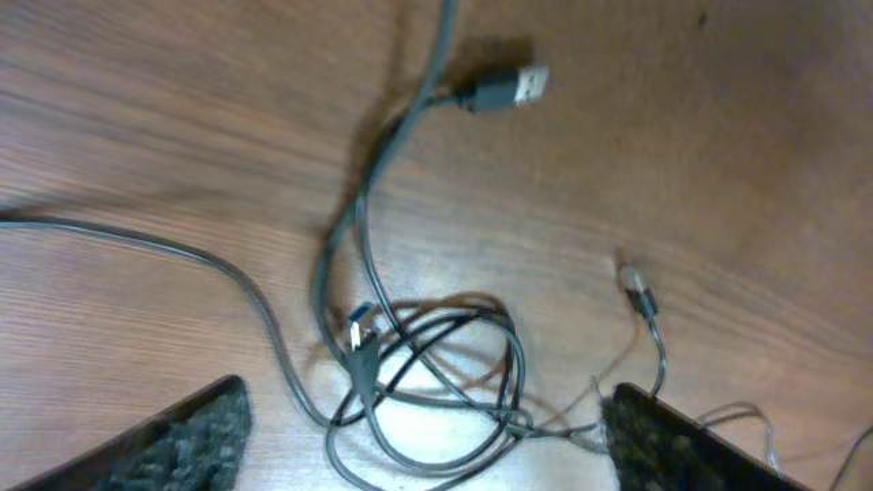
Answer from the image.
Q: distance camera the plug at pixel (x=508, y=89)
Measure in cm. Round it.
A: 16
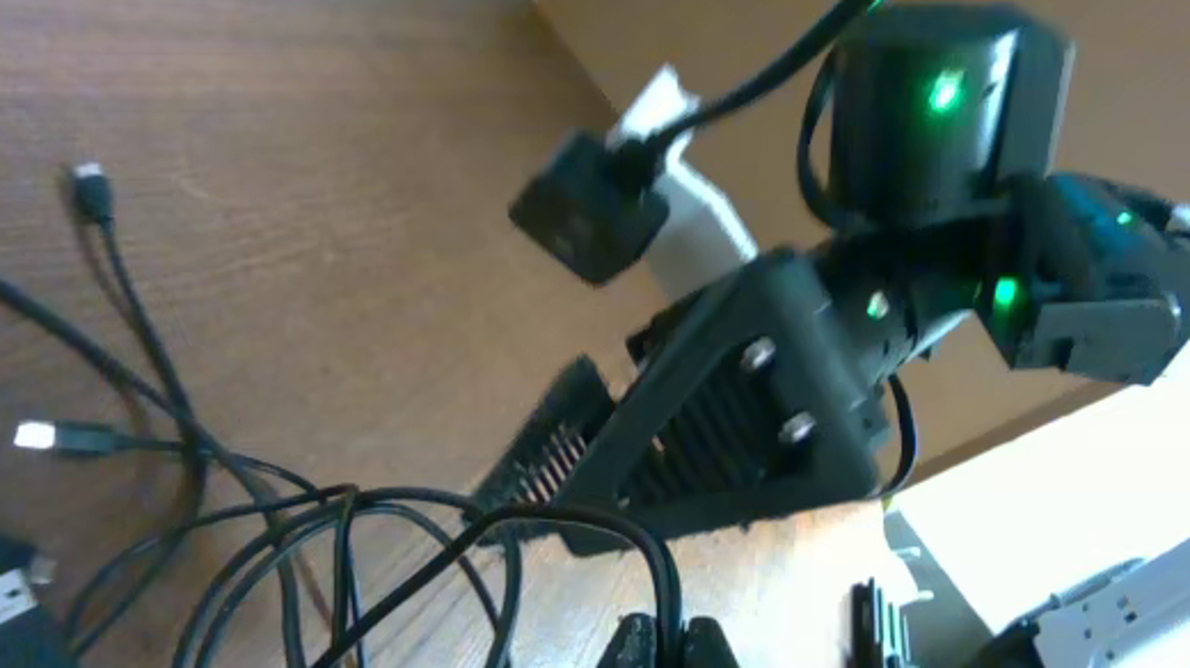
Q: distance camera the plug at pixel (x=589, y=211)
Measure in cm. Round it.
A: 23
